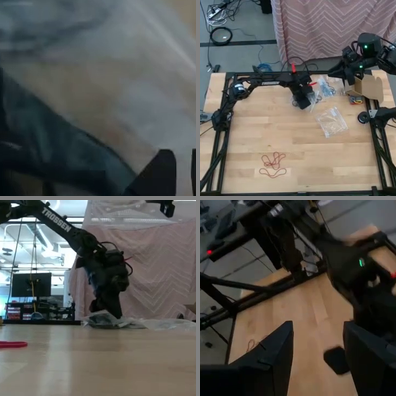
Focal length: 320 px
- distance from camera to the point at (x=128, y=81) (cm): 14.2
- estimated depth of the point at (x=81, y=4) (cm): 13.4
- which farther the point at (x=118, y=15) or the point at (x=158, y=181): point at (x=118, y=15)
